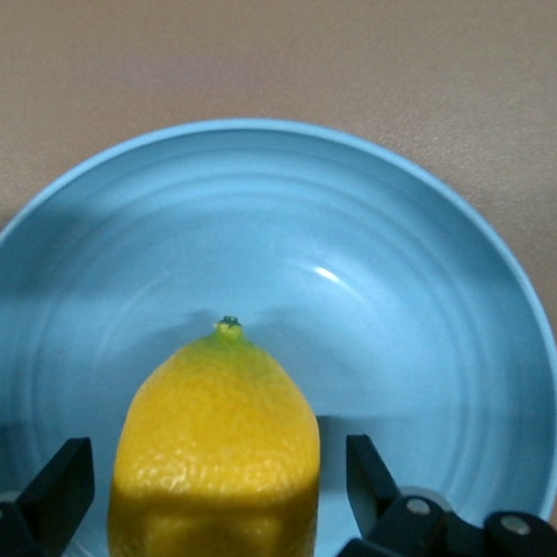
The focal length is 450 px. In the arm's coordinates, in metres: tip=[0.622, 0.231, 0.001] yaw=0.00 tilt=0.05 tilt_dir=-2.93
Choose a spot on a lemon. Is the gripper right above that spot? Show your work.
Lemon: pixel (217, 469)
Going straight down, the gripper lands at: (221, 436)
Error right in the picture ~ 0.005 m
Error up in the picture ~ 0.020 m (as if seen from straight overhead; perspective puts the point's pixel below the landing spot)
Picture right, in the arm's axes = (cos(yaw), sin(yaw)) = (cos(0.00), sin(0.00)) = (1.000, 0.000)
Picture up, in the arm's axes = (-sin(yaw), cos(yaw)) = (0.000, 1.000)
Move = error right * picture right + error up * picture up = 0.005 * (1.000, 0.000) + 0.020 * (0.000, 1.000) = (0.005, 0.020) m
New position = tip + move = (0.622, 0.231) + (0.005, 0.020) = (0.627, 0.251) m
Distance to move = sqrt(0.005**2 + 0.020**2) = 0.021 m
Lined up (within 0.02 m)? 0.021 >= 0.02, so no
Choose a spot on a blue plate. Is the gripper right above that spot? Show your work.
Blue plate: pixel (348, 260)
Going straight down, the gripper lands at: (221, 436)
Error right in the picture ~ 0.044 m
Error up in the picture ~ 0.067 m
Picture right, in the arm's axes = (cos(yaw), sin(yaw)) = (cos(0.00), sin(0.00)) = (1.000, 0.000)
Picture up, in the arm's axes = (-sin(yaw), cos(yaw)) = (0.000, 1.000)
Move = error right * picture right + error up * picture up = 0.044 * (1.000, 0.000) + 0.067 * (0.000, 1.000) = (0.044, 0.067) m
New position = tip + move = (0.622, 0.231) + (0.044, 0.067) = (0.666, 0.298) m
Distance to move = sqrt(0.044**2 + 0.067**2) = 0.080 m
Lined up (within 0.02 m)? 0.080 >= 0.02, so no
